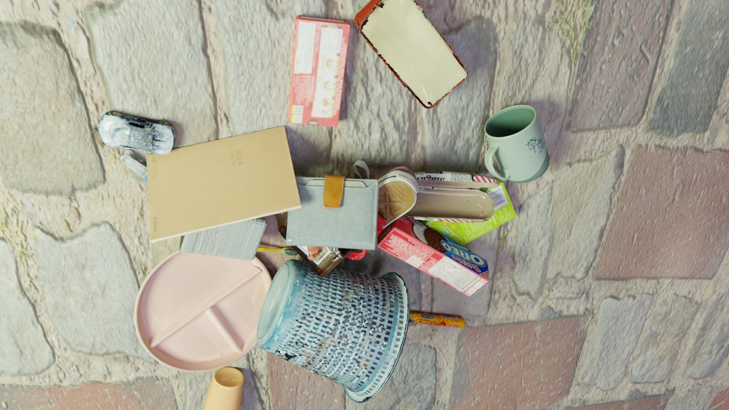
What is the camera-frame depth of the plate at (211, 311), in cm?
88.1
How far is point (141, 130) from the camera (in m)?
0.73
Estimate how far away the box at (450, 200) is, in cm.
86.3
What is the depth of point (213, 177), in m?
0.75
